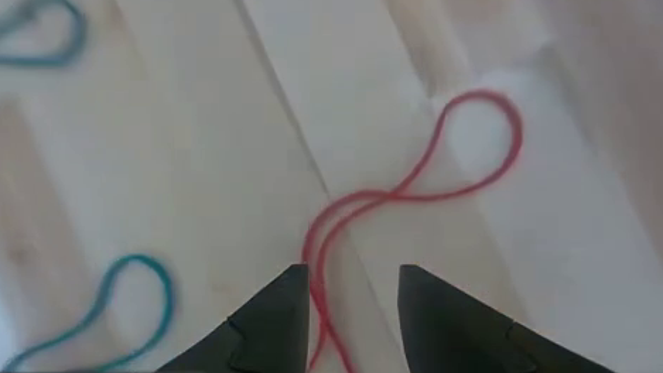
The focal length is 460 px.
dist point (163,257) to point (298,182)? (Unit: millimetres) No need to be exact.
Approx. 57 mm

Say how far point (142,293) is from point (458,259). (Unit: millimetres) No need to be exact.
Approx. 114 mm

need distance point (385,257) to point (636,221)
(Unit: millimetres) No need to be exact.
Approx. 81 mm

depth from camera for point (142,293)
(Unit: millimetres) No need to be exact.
Approx. 166 mm

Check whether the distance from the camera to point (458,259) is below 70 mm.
No

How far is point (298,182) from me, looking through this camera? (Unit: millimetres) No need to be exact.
Approx. 162 mm

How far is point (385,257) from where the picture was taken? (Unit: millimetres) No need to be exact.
Approx. 158 mm

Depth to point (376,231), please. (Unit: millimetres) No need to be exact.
Approx. 158 mm

